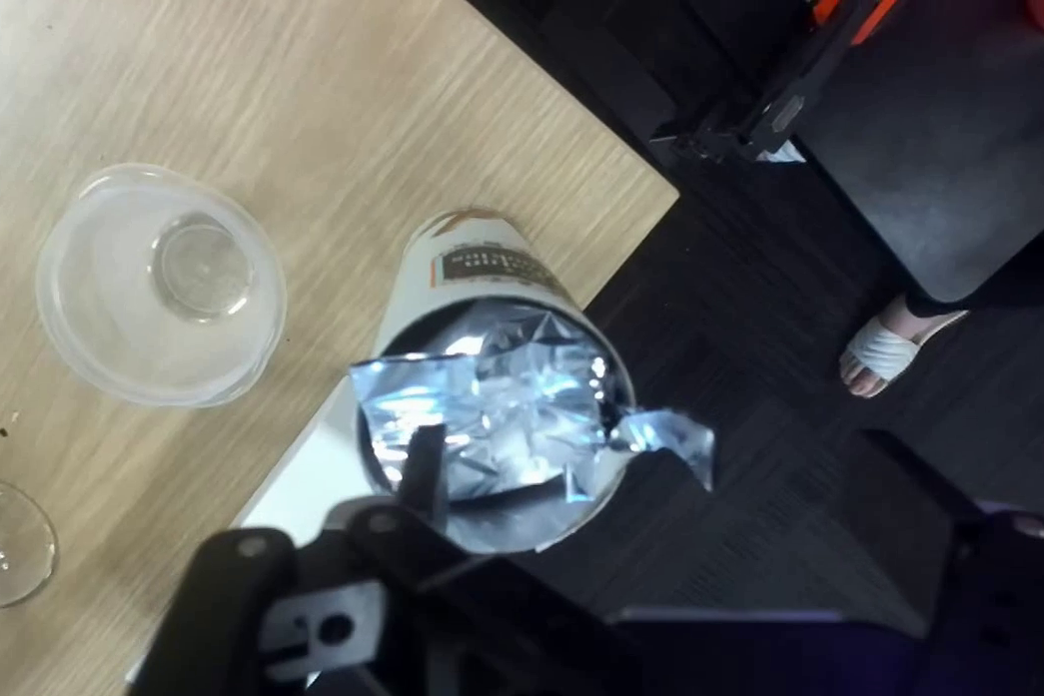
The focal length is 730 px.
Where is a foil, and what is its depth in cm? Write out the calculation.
Location: (512, 377)
Opposite edges: (489, 299), (568, 532)
Apparent span = √((568 − 489)² + (532 − 299)²) = 246 px
True span ≈ 6.3 cm
Distance from the camera = focal length × true span ÷ apparent span = 730 × 6.3 ÷ 246 = 18.7 cm
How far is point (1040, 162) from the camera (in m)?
0.40
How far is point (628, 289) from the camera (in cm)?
116.1
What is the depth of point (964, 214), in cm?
40.4
